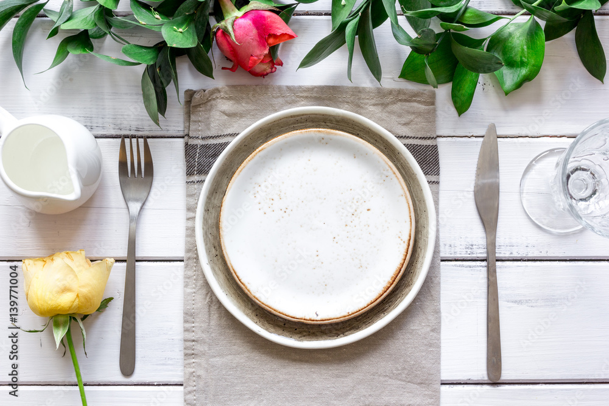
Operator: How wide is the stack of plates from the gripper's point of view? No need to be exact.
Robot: 0.20 m.
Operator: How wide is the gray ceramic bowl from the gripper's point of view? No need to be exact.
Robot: 0.20 m.
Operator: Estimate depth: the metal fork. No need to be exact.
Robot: 0.44 m.
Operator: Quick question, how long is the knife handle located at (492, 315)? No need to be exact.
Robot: 0.13 m.
